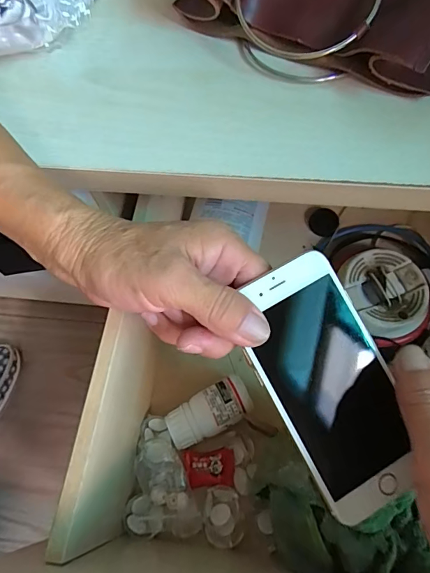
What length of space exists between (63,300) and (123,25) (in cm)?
35.0

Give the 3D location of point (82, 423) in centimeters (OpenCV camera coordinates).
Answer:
(-8.6, 8.7, 28.7)

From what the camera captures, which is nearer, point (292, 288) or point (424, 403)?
point (424, 403)

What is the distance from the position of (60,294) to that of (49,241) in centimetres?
33.3

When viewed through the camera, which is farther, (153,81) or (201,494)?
(201,494)

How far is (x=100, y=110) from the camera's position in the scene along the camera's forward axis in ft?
0.928

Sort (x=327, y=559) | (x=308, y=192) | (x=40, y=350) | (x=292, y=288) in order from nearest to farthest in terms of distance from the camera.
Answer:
(x=292, y=288) < (x=308, y=192) < (x=327, y=559) < (x=40, y=350)

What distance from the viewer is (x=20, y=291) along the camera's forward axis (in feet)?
1.807

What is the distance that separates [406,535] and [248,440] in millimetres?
138

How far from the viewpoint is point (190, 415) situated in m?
0.375

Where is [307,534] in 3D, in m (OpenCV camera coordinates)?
(0.066, 0.171, 0.314)

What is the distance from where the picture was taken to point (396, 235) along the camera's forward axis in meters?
0.458

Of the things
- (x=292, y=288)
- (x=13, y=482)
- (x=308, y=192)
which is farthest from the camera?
(x=13, y=482)

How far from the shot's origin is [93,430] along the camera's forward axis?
0.284m

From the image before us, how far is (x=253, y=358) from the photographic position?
0.227m

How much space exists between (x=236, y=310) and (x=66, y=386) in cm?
40.6

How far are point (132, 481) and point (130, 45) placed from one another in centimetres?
35.5

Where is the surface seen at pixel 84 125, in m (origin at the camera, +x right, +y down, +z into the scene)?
(-0.090, -0.112, 0.278)

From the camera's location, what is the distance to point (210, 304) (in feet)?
0.682

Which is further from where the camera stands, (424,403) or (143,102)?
(143,102)

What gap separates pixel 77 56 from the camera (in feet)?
1.012

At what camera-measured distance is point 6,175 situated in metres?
0.223

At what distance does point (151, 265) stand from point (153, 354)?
21.5 centimetres
